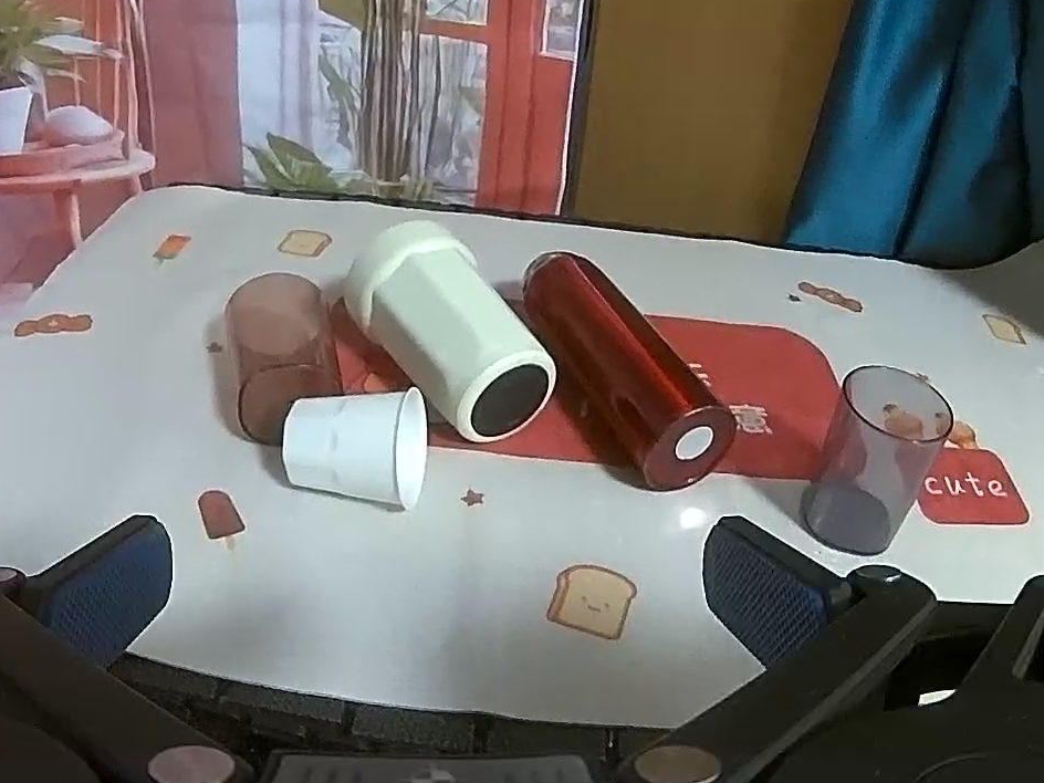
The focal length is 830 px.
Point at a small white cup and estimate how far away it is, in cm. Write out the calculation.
Position in the image: (356, 445)
Edge pixels: (353, 395), (353, 499)
Apparent span = 499 − 395 = 104 px
Physical span ≈ 5.6 cm
Distance from the camera = focal length × physical span / apparent span = 830 × 5.6 / 104 = 44.7 cm
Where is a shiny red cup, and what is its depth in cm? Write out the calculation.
Position in the image: (627, 387)
Edge pixels: (581, 400), (662, 335)
Apparent span = √((662 − 581)² + (400 − 335)²) = 104 px
Physical span ≈ 6.6 cm
Distance from the camera = focal length × physical span / apparent span = 830 × 6.6 / 104 = 52.7 cm
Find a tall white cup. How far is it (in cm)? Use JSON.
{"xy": [450, 345], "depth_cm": 47.5}
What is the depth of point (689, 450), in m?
0.46
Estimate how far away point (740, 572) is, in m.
0.12
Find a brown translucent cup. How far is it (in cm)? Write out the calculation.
Position in the image: (284, 356)
Edge pixels: (235, 368), (332, 349)
Apparent span = √((332 − 235)² + (368 − 349)²) = 99 px
Physical span ≈ 5.9 cm
Distance from the camera = focal length × physical span / apparent span = 830 × 5.9 / 99 = 49.5 cm
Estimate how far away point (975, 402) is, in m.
0.55
